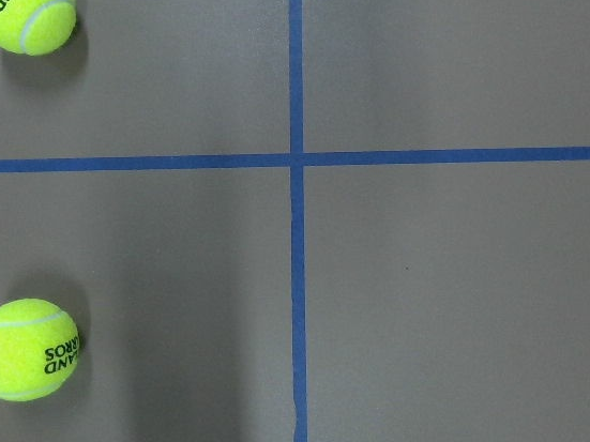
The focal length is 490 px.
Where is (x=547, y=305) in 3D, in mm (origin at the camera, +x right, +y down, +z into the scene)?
(189, 63, 373)

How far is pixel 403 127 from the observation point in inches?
14.95

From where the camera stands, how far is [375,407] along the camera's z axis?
0.371 meters

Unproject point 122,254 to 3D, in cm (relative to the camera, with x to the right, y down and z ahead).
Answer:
(-13.3, 2.6, 37.7)

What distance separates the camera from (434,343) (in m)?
0.373

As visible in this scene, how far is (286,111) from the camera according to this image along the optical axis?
1.250 ft

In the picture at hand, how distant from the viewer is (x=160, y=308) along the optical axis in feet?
1.231

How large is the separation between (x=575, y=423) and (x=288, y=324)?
22.5 cm

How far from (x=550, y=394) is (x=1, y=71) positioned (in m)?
0.490

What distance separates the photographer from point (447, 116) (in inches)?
14.95

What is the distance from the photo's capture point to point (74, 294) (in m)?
0.376

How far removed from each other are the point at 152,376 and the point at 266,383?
8.7 cm

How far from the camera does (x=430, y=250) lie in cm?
37.6

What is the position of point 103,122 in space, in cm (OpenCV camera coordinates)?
(-14.9, -7.7, 38.2)

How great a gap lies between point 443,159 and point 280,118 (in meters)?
0.129

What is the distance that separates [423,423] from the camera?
1.215ft

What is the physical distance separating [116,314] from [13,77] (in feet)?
0.667

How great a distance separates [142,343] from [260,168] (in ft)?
0.529
